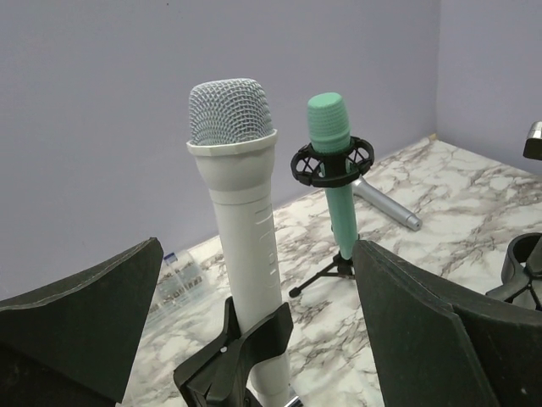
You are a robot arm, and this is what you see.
Query: Left or right: which way does the white microphone @ (232,143) travel to reach the teal microphone @ (326,114) in this shot?
A. right
B. left
Result: A.
Query: Would getting the white microphone @ (232,143) to the teal microphone @ (326,114) involve moving it closer to the camera or farther from the camera?
A. farther
B. closer
Result: A.
